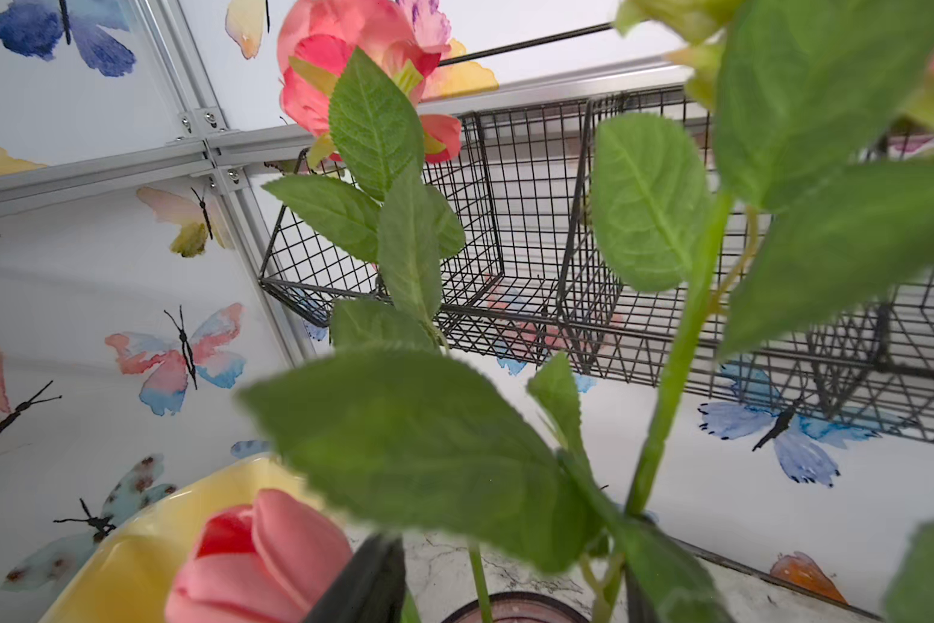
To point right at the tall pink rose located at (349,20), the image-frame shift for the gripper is up.
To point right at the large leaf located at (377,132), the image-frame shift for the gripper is up.
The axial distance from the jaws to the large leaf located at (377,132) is twelve centimetres.
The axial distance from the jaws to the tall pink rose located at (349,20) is fourteen centimetres.
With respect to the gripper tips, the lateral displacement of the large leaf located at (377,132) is six centimetres to the left.
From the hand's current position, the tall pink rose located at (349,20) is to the left.
